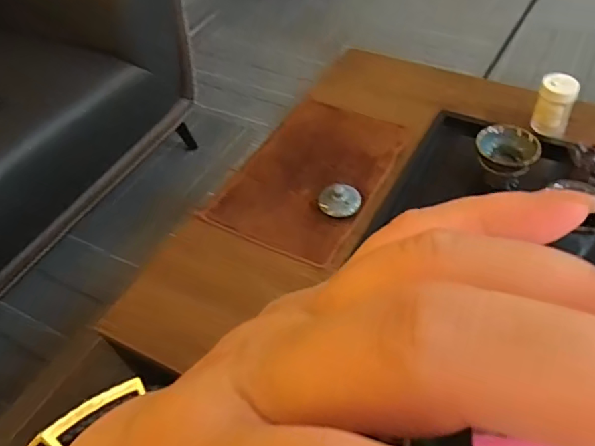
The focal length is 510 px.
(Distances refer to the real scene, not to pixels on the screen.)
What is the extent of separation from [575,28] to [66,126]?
5.019ft

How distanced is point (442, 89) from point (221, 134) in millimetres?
1000

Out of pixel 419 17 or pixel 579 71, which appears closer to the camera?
pixel 579 71

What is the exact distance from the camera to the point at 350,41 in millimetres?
1997

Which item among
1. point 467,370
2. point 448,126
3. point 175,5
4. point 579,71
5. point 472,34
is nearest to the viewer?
point 467,370

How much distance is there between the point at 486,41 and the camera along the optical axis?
6.135ft

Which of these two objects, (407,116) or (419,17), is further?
(419,17)

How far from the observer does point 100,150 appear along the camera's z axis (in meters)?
1.245

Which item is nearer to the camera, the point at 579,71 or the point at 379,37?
the point at 579,71

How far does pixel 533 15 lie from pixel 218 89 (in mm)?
1118

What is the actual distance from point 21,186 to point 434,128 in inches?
33.51

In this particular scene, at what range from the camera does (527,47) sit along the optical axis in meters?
1.696

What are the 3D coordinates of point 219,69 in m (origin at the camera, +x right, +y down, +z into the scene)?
(-0.274, -0.558, 1.877)

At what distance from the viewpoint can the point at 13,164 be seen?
1.060 metres

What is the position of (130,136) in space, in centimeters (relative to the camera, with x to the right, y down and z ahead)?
(-40.8, -21.4, 131.0)

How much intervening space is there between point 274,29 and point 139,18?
32.81 inches

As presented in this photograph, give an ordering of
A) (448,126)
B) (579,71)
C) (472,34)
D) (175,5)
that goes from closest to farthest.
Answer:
(448,126), (175,5), (579,71), (472,34)

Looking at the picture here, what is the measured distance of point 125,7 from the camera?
123.4 cm

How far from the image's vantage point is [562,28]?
1604 millimetres

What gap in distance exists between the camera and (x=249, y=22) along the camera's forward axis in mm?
2021

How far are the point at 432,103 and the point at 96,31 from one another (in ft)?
2.836

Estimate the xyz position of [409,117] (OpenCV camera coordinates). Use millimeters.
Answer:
(175, -163, 768)

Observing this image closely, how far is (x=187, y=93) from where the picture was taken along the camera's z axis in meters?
1.410
